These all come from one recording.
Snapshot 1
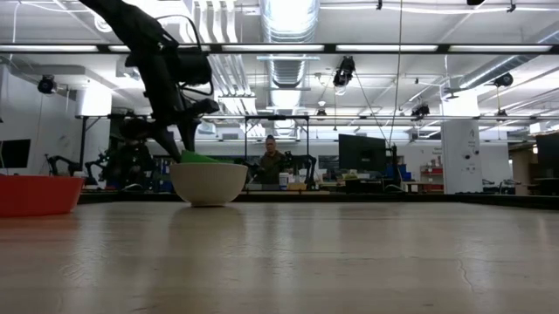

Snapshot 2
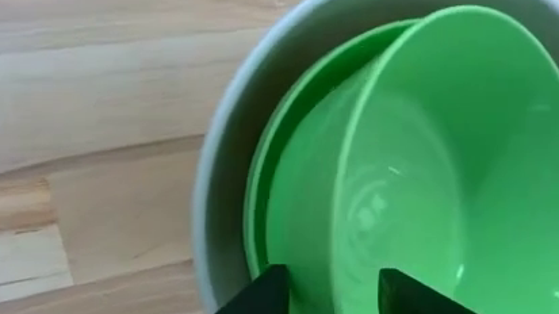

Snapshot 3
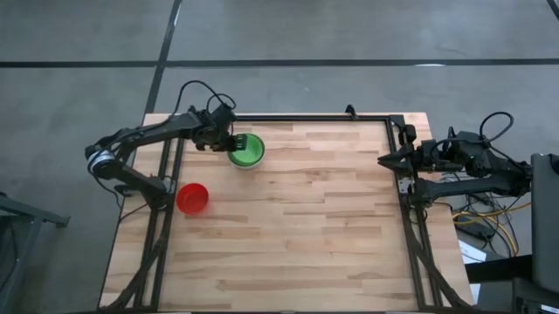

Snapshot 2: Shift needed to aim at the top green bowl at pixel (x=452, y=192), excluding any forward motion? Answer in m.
right by 0.049, then up by 0.006
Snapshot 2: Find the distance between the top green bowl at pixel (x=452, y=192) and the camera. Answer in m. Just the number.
0.163
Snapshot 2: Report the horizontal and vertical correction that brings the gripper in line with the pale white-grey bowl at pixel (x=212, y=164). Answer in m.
left by 0.031, then up by 0.028
